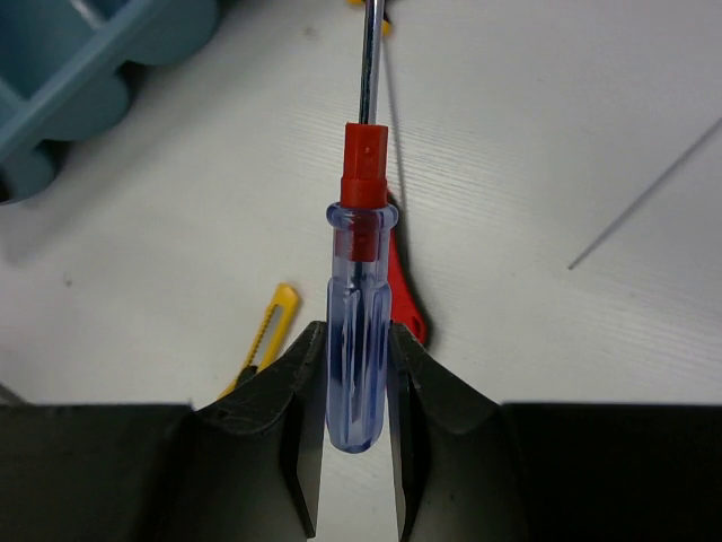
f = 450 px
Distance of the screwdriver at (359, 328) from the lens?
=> 0.13 meters
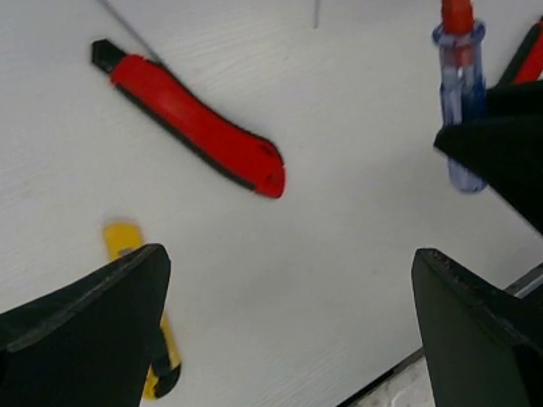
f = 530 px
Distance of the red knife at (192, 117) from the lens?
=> 0.35 meters
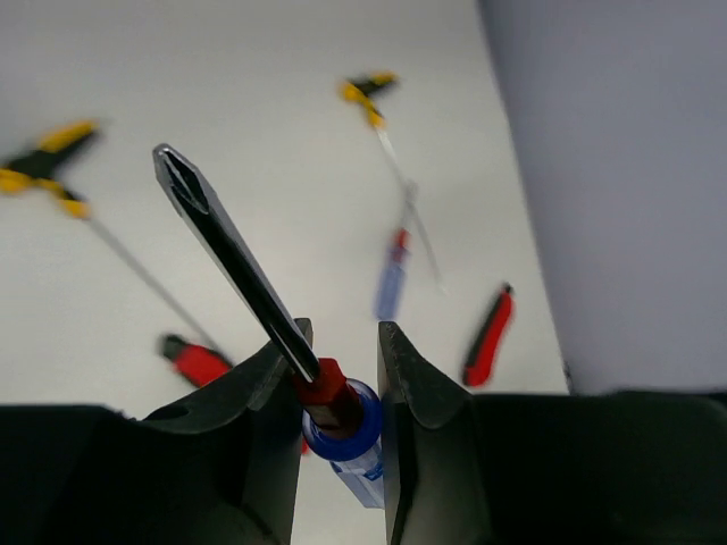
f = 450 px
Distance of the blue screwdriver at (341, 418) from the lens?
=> 0.11 meters
